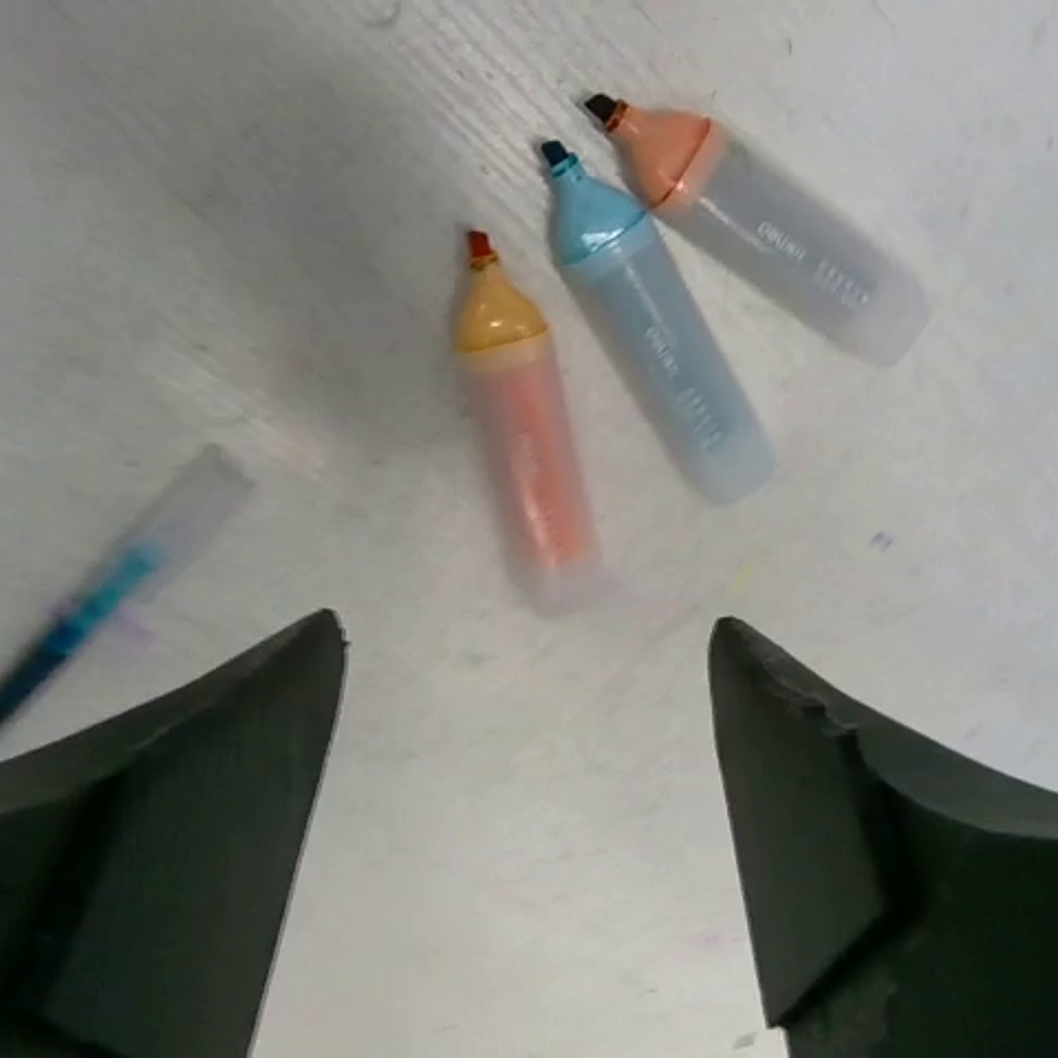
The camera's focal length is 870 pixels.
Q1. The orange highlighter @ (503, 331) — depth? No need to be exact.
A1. 8 inches

